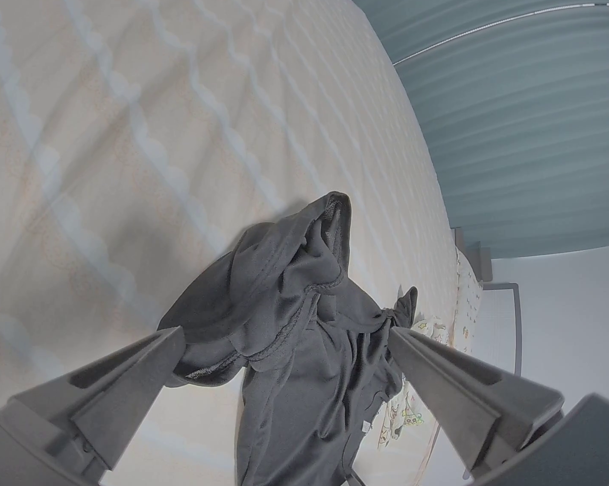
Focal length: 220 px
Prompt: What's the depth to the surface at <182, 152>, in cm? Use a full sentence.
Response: Measured from the camera, the surface at <182, 152> is 15.4 cm away.

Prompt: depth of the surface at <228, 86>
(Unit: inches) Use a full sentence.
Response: Relative to the camera, the surface at <228, 86> sits at a depth of 7.4 in.

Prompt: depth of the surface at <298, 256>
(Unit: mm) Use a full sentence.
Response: From the viewpoint of this photo, the surface at <298, 256> is 184 mm away.

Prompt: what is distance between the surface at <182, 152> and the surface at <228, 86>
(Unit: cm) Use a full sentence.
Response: The vector from the surface at <182, 152> to the surface at <228, 86> has a length of 9.9 cm.

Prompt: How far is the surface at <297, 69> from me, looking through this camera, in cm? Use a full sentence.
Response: From the viewpoint of this photo, the surface at <297, 69> is 28.1 cm away.

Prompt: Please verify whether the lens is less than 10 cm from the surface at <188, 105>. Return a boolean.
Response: False

